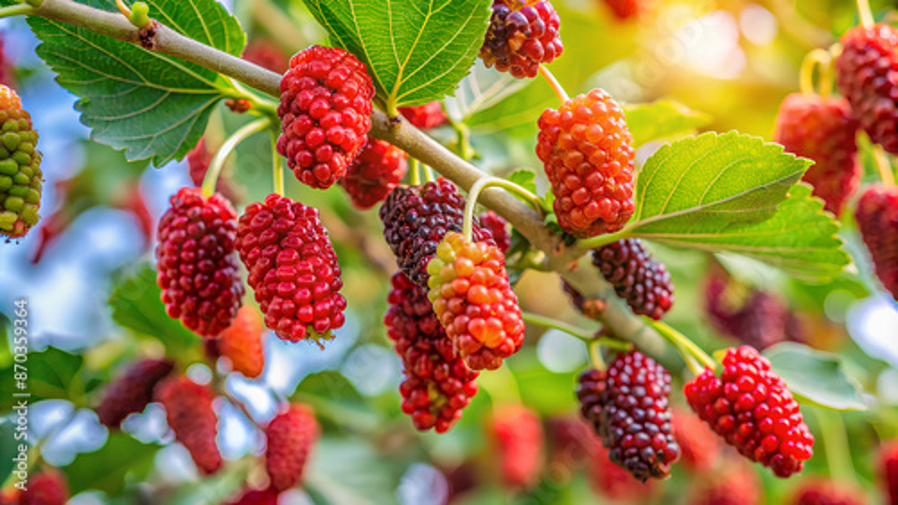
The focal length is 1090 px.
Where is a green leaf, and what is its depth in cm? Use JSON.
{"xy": [737, 203], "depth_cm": 15.4}
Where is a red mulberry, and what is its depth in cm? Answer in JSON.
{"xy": [426, 360], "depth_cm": 15.1}
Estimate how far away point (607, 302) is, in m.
0.175
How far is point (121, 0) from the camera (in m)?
0.150
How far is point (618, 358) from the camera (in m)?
0.176
